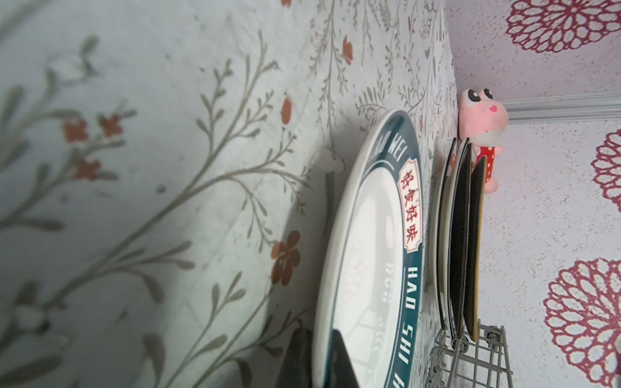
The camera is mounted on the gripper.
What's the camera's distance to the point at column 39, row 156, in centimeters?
4.7 centimeters

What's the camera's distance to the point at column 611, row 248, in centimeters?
49.8 centimeters

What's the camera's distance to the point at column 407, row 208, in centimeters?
20.2 centimeters

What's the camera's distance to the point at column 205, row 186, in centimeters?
7.5 centimeters

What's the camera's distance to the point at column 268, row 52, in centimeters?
9.0 centimeters

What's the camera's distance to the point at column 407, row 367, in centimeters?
19.5 centimeters

